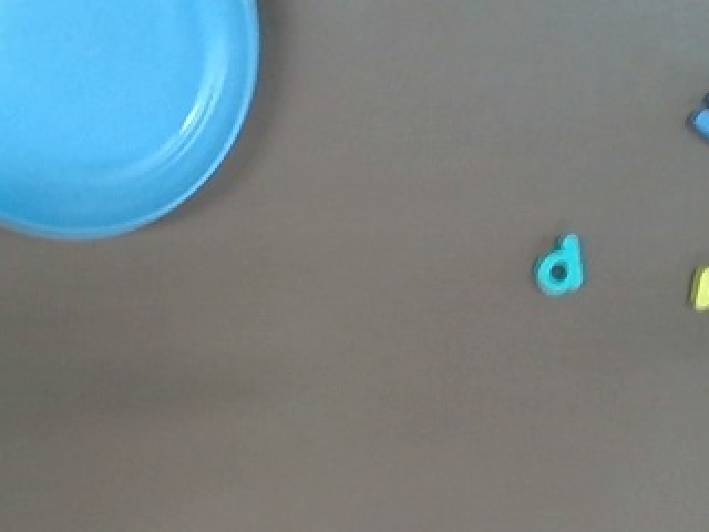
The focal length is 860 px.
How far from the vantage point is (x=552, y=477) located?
55.0 cm

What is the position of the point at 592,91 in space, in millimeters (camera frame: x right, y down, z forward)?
(127, -92, 485)

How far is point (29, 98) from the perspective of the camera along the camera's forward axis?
456mm

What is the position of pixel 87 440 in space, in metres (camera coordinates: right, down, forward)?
(-0.167, 0.108, 0.518)

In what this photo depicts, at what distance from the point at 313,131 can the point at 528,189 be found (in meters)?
0.124

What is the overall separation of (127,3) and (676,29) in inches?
11.28

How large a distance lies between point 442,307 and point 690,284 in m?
0.145

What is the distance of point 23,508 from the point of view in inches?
20.79

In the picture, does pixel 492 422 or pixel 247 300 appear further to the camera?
pixel 492 422

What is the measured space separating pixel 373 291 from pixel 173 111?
15.1 centimetres

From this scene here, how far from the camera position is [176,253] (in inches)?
19.29

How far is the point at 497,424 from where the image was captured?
1.758 feet

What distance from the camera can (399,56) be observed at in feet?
1.547

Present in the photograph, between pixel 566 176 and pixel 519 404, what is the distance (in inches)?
5.52

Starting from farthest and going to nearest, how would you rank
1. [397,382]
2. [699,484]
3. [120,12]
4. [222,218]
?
[699,484] > [397,382] > [222,218] > [120,12]

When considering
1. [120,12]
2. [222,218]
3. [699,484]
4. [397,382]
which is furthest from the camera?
[699,484]

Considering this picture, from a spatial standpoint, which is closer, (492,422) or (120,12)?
(120,12)

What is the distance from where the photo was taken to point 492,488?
1.800ft

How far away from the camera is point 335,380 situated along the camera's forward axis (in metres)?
0.519

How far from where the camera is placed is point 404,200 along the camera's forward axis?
0.492m

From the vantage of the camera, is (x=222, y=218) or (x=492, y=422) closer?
(x=222, y=218)

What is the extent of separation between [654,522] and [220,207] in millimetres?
348

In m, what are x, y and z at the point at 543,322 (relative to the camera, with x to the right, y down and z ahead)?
(0.111, 0.034, 0.519)
